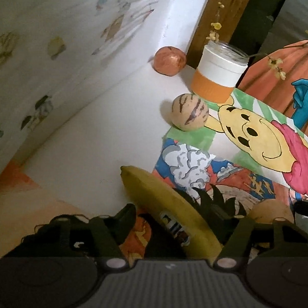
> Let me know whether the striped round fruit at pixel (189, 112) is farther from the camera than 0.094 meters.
yep
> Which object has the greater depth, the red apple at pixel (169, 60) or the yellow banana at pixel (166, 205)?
the red apple
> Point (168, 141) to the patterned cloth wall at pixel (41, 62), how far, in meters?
0.168 meters
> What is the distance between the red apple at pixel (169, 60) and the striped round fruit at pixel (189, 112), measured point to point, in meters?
0.162 meters
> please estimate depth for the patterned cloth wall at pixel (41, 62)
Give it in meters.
0.114 meters
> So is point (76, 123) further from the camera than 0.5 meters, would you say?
nope
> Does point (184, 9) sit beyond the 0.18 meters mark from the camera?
yep
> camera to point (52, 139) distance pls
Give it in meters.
0.192 meters
